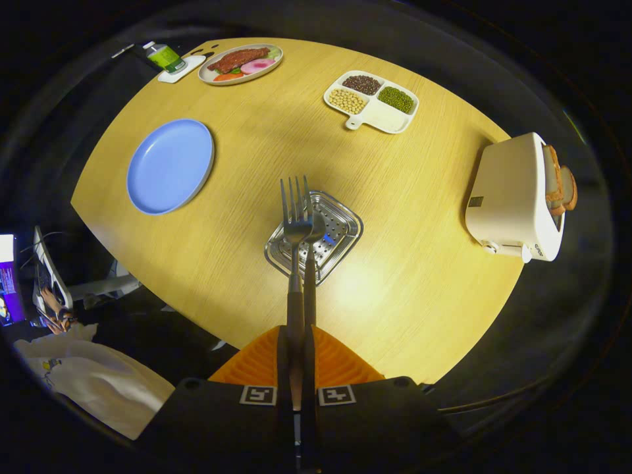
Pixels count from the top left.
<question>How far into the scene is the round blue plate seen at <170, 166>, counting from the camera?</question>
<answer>12.4 inches</answer>
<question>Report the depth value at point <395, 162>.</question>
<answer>12.4 inches</answer>
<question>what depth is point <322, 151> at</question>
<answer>12.5 inches</answer>
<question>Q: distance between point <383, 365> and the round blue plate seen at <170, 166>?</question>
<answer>22.7 inches</answer>
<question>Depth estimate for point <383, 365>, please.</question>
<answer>12.3 inches</answer>
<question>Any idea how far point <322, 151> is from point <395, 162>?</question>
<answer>4.7 inches</answer>
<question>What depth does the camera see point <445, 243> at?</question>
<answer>12.3 inches</answer>
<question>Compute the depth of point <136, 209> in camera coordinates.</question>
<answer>12.6 inches</answer>
